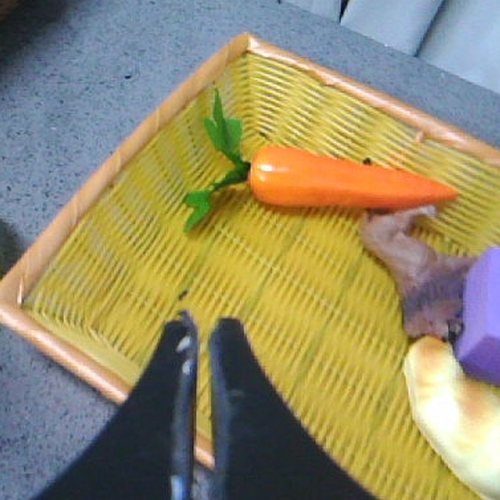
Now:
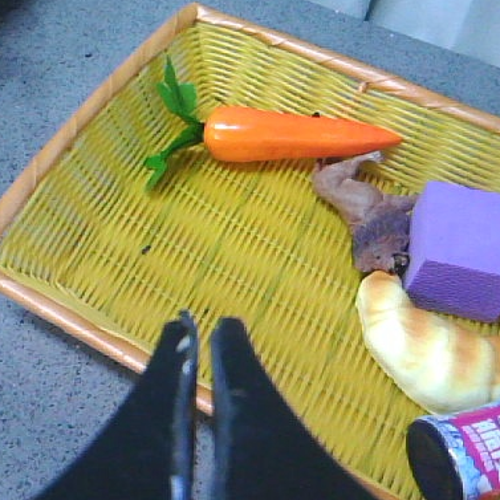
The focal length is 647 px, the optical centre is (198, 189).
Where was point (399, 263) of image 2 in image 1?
[453, 330]
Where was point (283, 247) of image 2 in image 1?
[326, 301]
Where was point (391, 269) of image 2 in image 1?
[445, 337]
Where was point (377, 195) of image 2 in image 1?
[431, 254]
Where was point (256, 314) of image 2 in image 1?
[297, 374]
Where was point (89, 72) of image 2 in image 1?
[128, 94]
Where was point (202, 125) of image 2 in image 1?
[248, 165]
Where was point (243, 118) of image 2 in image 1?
[291, 161]
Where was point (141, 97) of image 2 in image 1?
[186, 131]
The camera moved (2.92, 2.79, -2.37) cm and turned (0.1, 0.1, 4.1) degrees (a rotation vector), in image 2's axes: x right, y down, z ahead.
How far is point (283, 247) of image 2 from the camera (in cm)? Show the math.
Match in image 1: (326, 301)
Lens distortion: small
Without the rotation = (326, 301) rotated by (-0.1, -0.1, -4.1) degrees = (333, 293)
Parallax in x = 333 - 283 = 50 px
Pixels from centre = 333 - 198 = 135 px
Depth = (focal length * move right - pixels from centre * move ahead) / parallax = (647 * 2.92 - 135 * (-2.37)) / 50 = (1889.24 - (-319.95)) / 50 = 2209.19 / 50 = 44.2 cm
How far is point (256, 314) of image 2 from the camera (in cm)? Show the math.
Match in image 1: (297, 374)
Lens distortion: small
Without the rotation = (297, 374) rotated by (-0.1, -0.1, -4.1) degrees = (309, 368)
Parallax in y = 368 - 314 = 54 px
Pixels from centre = 368 - 189 = 179 px
Depth = (focal length * move down - pixels from centre * move ahead) / parallax = (647 * 2.79 - 179 * (-2.37)) / 54 = (1805.13 - (-424.23)) / 54 = 2229.36 / 54 = 41.3 cm
